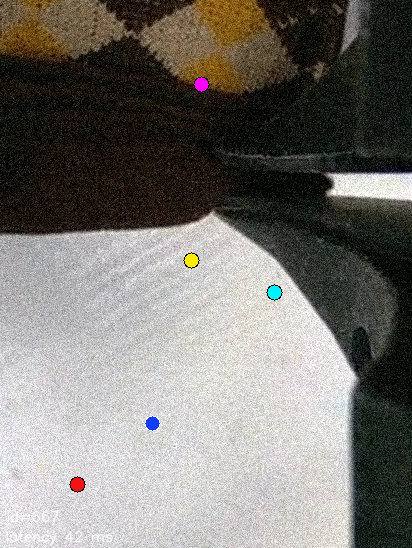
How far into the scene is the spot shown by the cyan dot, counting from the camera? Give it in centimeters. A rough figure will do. 18 cm.
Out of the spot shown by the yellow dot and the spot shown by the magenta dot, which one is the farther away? The spot shown by the yellow dot.
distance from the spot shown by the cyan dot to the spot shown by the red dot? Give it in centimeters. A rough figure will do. 8 cm.
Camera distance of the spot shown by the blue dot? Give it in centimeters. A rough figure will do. 20 cm.
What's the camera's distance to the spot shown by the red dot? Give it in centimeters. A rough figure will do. 21 cm.
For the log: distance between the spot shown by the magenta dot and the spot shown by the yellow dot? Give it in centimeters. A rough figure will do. 5 cm.
